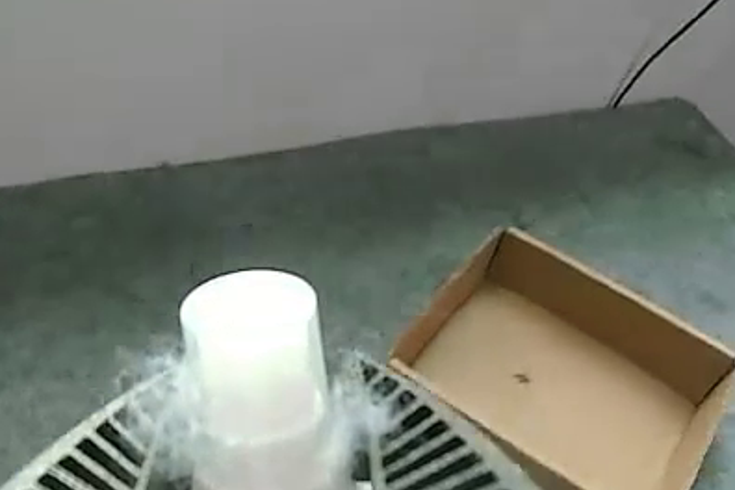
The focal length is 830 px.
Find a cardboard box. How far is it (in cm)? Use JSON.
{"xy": [596, 386], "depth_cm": 49.9}
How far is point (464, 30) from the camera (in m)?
0.618
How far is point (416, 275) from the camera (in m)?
0.549
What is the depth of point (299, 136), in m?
0.629
